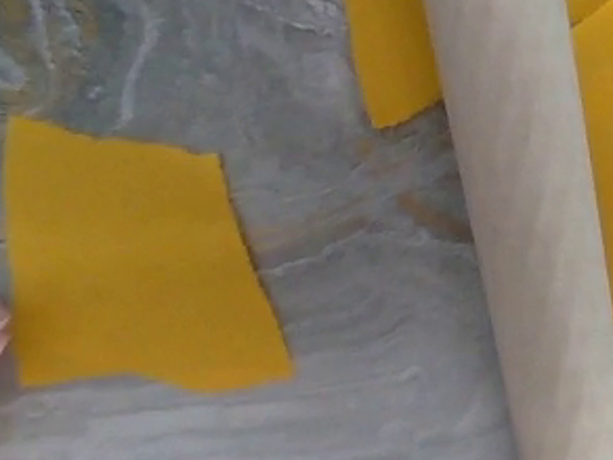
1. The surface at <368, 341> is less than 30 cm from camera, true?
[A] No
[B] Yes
B
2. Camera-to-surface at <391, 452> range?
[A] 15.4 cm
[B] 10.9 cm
A
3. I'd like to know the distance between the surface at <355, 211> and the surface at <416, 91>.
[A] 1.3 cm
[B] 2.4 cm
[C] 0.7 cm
B
